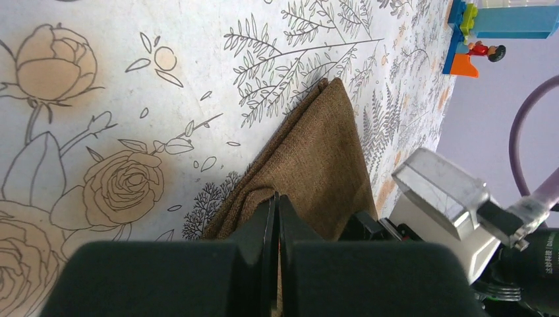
Operator: How far would my fingertips travel in a straight line to get to the cloth at (309, 166)? (Unit: meters) Answer in JSON.
Robot: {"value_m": 0.031}
